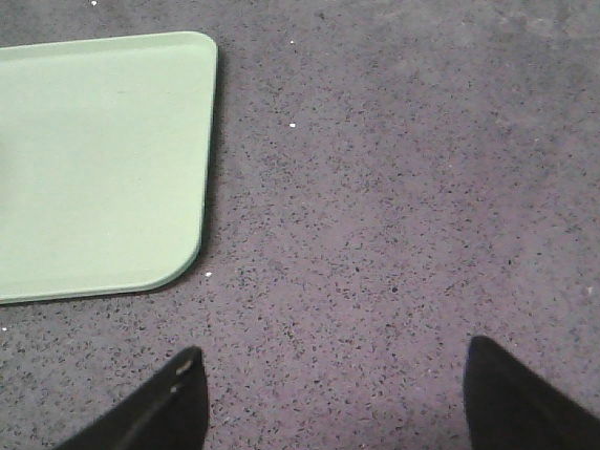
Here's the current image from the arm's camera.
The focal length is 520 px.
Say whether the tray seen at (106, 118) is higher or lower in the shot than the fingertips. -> higher
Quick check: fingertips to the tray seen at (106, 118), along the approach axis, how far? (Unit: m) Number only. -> 0.328
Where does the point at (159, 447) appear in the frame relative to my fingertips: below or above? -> below
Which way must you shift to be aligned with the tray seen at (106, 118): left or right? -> left
